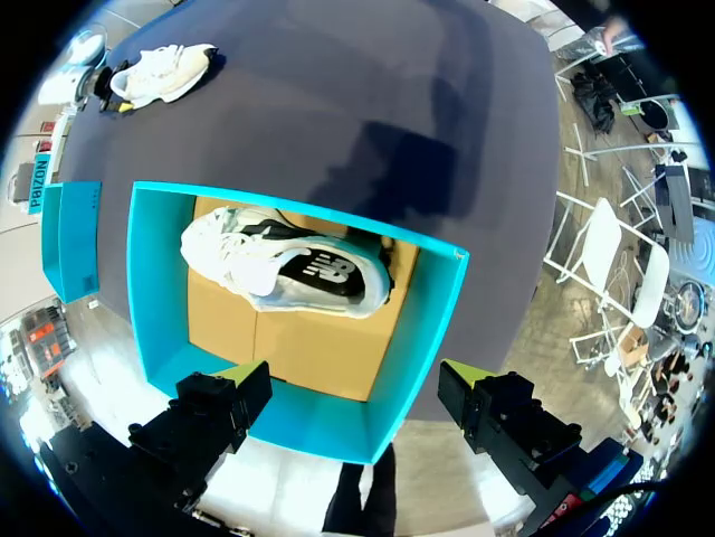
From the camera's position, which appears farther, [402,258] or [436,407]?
[436,407]

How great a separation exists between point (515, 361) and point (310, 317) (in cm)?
153.6

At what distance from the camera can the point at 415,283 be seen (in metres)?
0.308

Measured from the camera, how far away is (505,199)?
0.992ft

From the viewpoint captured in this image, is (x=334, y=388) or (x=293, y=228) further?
(x=334, y=388)

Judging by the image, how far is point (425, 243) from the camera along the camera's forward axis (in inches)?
7.20

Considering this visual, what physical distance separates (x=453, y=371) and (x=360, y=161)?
28.7cm

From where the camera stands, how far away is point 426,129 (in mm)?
284

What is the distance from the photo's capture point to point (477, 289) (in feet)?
1.097

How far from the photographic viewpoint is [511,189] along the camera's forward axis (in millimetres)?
298

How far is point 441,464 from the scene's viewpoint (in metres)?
1.512

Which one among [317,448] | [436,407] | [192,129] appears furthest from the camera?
[436,407]

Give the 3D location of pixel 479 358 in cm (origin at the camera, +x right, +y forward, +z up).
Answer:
(22.2, 36.3, -15.2)

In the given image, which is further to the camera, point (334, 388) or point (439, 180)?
point (334, 388)

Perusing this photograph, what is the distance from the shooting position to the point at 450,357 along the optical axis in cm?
36.1

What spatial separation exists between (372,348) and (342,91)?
395 millimetres

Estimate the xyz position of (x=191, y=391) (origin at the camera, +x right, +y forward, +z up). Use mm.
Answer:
(-56, 59, -40)

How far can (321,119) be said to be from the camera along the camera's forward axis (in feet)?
0.930

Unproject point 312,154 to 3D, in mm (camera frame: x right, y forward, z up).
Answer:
(-61, 296, 165)

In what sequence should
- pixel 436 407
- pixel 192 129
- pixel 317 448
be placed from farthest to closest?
pixel 436 407, pixel 192 129, pixel 317 448

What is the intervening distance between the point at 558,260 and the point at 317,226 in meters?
1.508

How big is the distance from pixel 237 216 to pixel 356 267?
163 mm

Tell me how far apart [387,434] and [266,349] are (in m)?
0.232
